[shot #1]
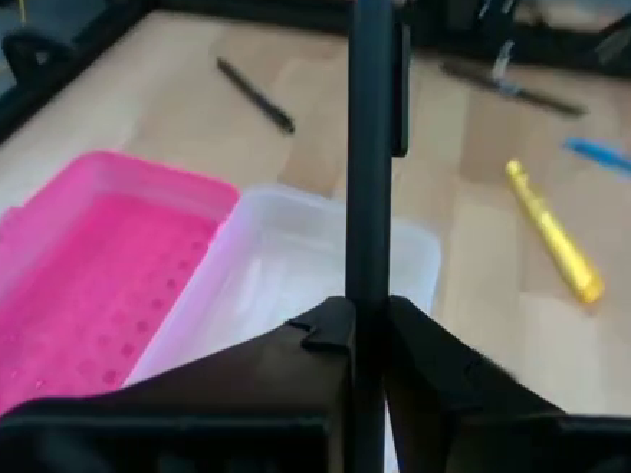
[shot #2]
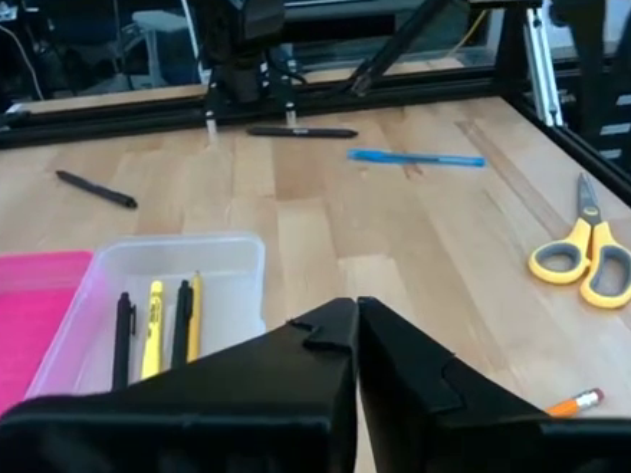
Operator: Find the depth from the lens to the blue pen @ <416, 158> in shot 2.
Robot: Roughly 20.7 inches from the viewpoint.
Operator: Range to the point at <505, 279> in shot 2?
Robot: The depth is 14.6 inches.
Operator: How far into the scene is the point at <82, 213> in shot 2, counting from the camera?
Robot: The depth is 18.8 inches.
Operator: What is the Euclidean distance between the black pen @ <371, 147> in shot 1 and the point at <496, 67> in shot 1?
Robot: Just about 17.8 inches.
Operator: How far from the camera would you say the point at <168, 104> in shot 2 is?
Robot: 25.6 inches.
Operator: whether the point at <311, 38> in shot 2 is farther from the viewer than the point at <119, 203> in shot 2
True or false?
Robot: true
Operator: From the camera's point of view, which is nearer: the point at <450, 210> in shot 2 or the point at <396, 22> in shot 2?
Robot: Going with the point at <450, 210> in shot 2.
